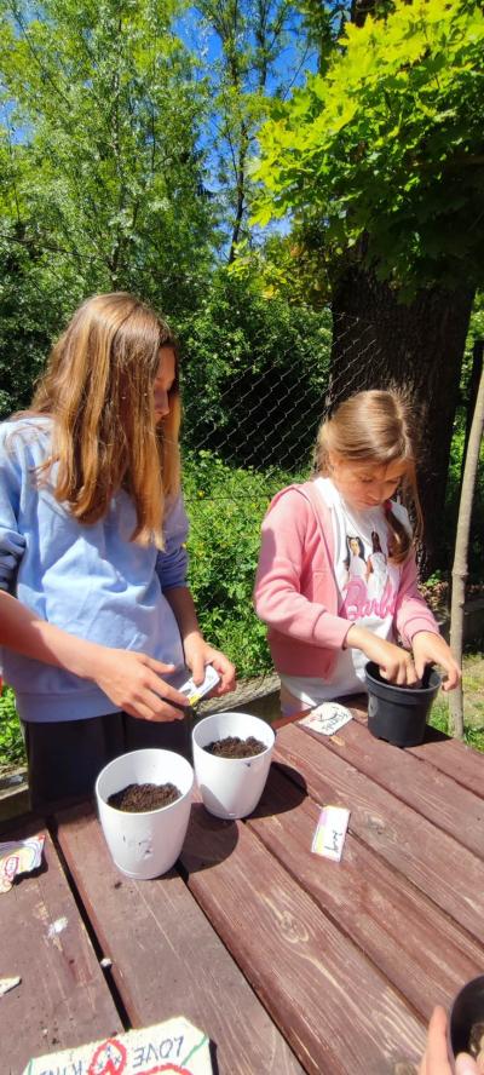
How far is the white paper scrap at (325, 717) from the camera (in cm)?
144.6
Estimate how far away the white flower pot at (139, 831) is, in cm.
91.2
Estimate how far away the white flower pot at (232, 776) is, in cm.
103.5
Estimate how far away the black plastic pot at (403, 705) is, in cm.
131.4
